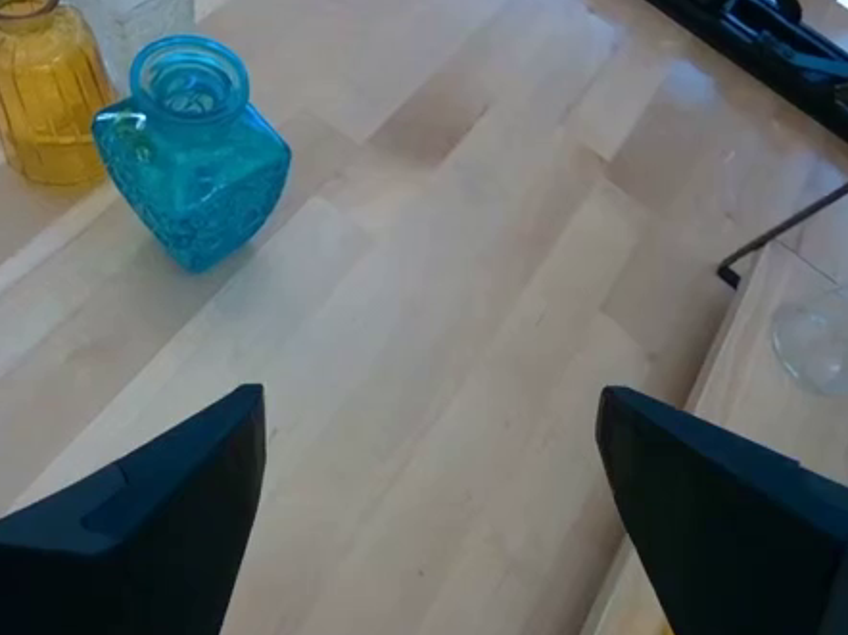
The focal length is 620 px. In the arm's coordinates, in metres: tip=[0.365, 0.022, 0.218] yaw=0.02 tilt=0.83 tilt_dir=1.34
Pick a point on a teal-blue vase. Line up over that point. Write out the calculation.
Teal-blue vase: at (196, 154)
Where the gripper would land: (279, 533)
Gap right in the picture ≈ -0.056 m
Gap up in the picture ≈ 0.142 m
Picture right, in the arm's axes = (cos(yaw), sin(yaw)) = (cos(0.02), sin(0.02)) = (1.000, 0.020)
Picture up, in the arm's axes = (-sin(yaw), cos(yaw)) = (-0.020, 1.000)
Move = gap right × picture right + gap up × picture up = -0.056 × (1.000, 0.020) + 0.142 × (-0.020, 1.000) = (-0.059, 0.141) m
Target = tip + move = (0.365, 0.022) + (-0.059, 0.141) = (0.306, 0.163) m
Distance to move = √((-0.059)² + 0.141²) = 0.153 m
Already lined up (within 0.02 m)? 0.153 ≥ 0.02, so no
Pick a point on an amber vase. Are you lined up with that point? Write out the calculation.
Amber vase: at (43, 77)
Where the gripper would land: (279, 533)
Gap right in the picture ≈ -0.131 m
Gap up in the picture ≈ 0.190 m
Picture right, in the arm's axes = (cos(yaw), sin(yaw)) = (cos(0.02), sin(0.02)) = (1.000, 0.020)
Picture up, in the arm's axes = (-sin(yaw), cos(yaw)) = (-0.020, 1.000)
Move = gap right × picture right + gap up × picture up = -0.131 × (1.000, 0.020) + 0.190 × (-0.020, 1.000) = (-0.135, 0.187) m
Target = tip + move = (0.365, 0.022) + (-0.135, 0.187) = (0.230, 0.209) m
Distance to move = √((-0.135)² + 0.187²) = 0.231 m
Lined up (within 0.02 m)? 0.231 ≥ 0.02, so no
